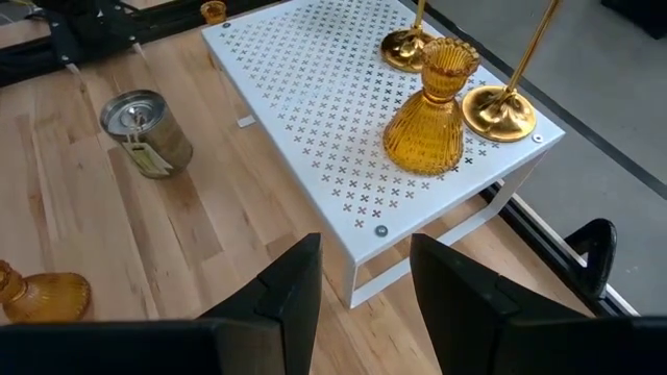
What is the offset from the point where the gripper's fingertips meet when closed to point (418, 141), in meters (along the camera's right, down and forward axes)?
(0.050, -0.056, 0.158)

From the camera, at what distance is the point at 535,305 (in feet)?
0.202

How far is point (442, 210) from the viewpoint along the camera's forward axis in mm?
267

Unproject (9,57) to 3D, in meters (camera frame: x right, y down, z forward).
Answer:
(-0.548, -0.216, 0.557)

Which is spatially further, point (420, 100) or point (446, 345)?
point (420, 100)

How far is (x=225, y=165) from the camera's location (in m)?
0.472

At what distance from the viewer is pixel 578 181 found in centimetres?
145.7

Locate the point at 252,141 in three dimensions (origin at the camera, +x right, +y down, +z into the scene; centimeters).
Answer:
(-12.9, -7.0, 49.5)

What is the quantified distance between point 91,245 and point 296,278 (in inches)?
17.58

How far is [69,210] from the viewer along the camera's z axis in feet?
1.413

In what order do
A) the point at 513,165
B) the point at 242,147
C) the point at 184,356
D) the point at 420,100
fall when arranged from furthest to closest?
the point at 242,147 → the point at 513,165 → the point at 420,100 → the point at 184,356

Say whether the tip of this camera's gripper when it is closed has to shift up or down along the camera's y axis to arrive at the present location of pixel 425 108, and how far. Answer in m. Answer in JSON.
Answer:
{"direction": "up", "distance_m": 0.078}

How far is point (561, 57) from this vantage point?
75.25 inches

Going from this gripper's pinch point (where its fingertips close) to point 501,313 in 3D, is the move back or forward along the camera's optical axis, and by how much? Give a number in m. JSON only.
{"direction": "back", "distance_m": 0.050}

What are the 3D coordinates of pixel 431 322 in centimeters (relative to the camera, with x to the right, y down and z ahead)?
(2.4, 3.5, 8.8)

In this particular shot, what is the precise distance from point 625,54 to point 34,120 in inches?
103.24

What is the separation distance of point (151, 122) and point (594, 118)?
1.964 meters

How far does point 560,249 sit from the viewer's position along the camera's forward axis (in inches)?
15.49

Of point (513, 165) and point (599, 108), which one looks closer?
point (513, 165)

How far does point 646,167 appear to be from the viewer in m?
1.506

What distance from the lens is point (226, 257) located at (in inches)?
15.75

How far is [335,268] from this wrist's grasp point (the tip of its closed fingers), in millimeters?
296

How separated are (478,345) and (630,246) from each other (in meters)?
1.657

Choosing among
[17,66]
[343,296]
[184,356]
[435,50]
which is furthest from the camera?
[17,66]

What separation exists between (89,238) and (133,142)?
0.137m

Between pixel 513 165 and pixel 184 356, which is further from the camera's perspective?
pixel 513 165

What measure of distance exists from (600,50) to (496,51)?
0.617 m
